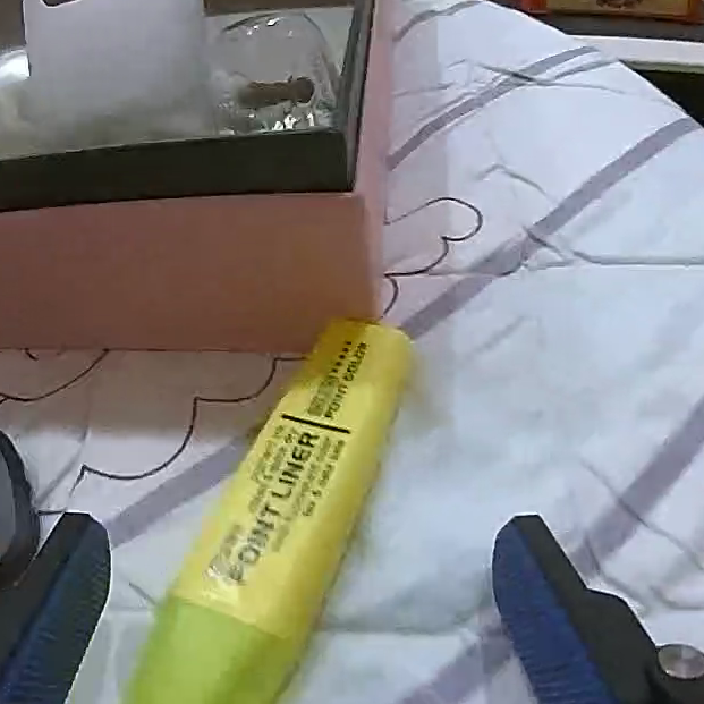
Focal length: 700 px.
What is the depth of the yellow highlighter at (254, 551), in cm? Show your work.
Real size ≈ 2.6 cm
Opposite edges: (202, 524), (331, 591)
Apparent size = √((331 - 202)² + (591 - 524)²) = 145 px
Depth = focal length × real size / apparent size = 700 × 2.6 / 145 = 12.6 cm
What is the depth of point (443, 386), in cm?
15.3
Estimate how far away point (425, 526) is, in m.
0.13
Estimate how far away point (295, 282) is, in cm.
15.1
